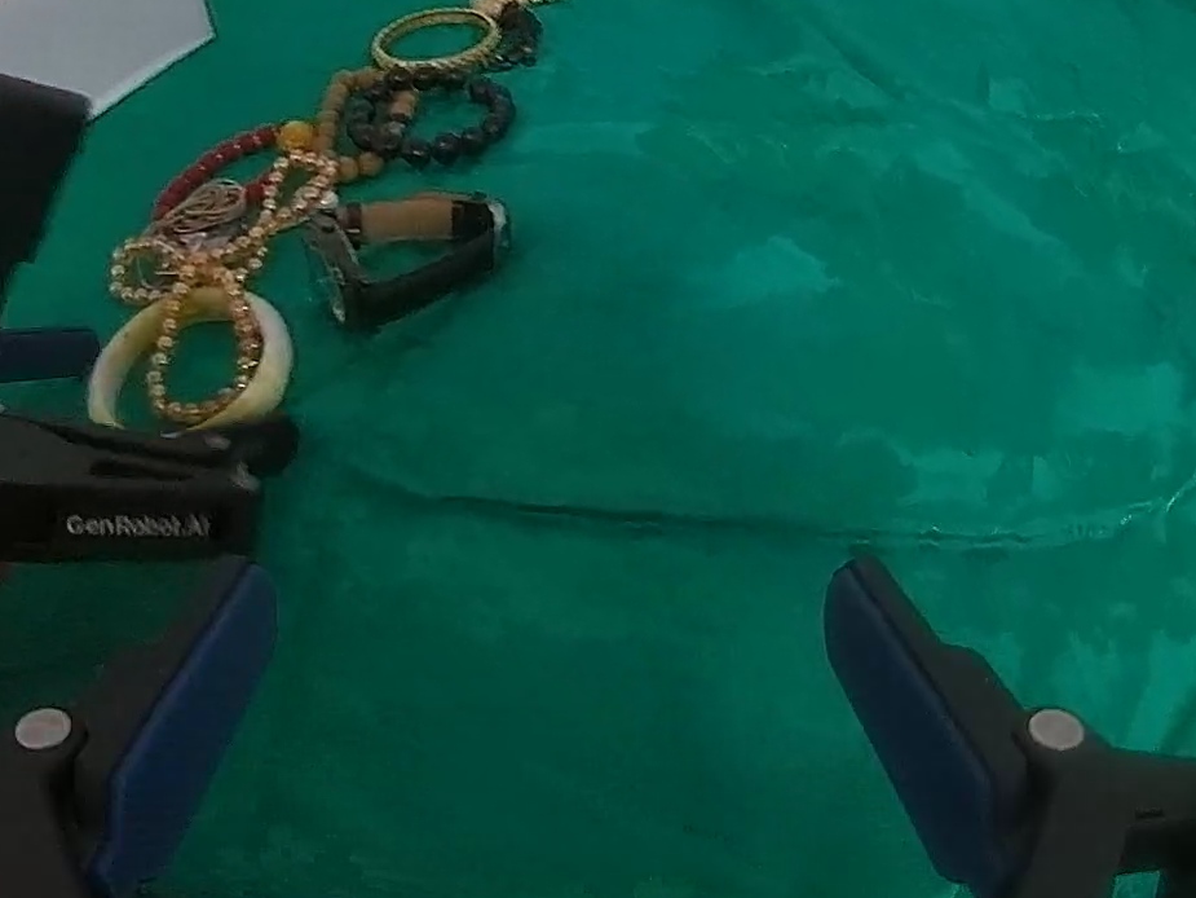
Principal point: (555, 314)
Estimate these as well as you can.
**What is the camera-relative position of the wristwatch, in centimetres, with the axes x right, y up, z backward?**
(-2.8, 4.1, -29.0)

